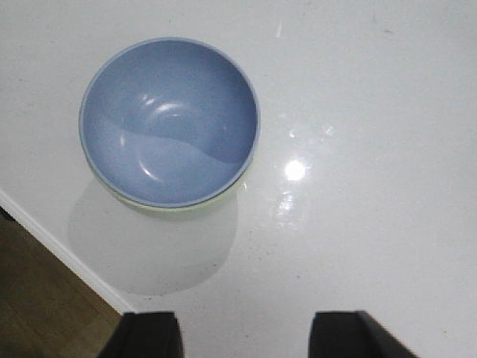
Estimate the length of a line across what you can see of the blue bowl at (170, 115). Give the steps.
True span ≈ 13.4 cm
Edge pixels: (79, 123), (257, 123)
Apparent span = 257 - 79 = 178 px
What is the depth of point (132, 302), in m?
0.370
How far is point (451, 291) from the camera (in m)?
0.388
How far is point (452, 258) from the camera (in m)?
0.400
